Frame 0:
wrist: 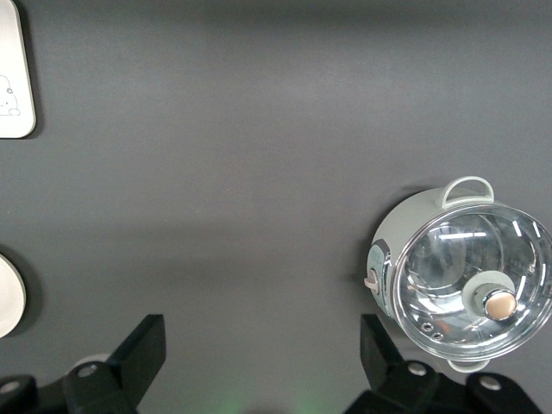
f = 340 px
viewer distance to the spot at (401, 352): 0.649 m
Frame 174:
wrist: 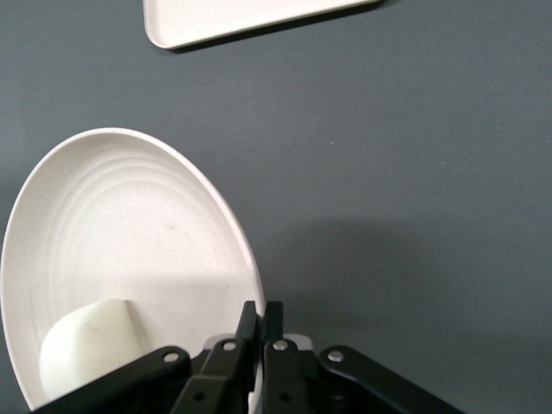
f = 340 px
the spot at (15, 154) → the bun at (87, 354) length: 0.455 m
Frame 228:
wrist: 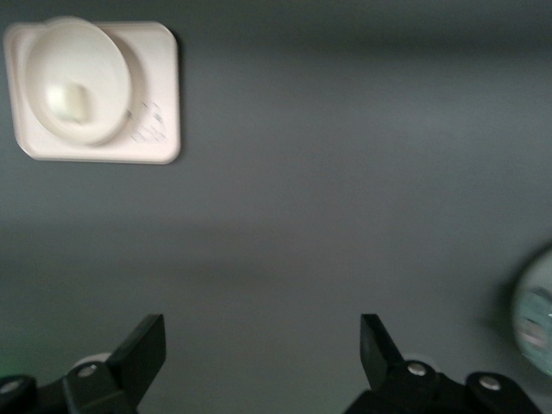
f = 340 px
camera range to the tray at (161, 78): 0.549 m
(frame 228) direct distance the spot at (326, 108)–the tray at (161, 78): 0.275 m
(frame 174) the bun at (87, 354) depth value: 0.176 m
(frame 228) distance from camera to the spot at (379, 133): 0.523 m
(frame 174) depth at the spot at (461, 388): 0.308 m
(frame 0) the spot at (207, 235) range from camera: 0.594 m
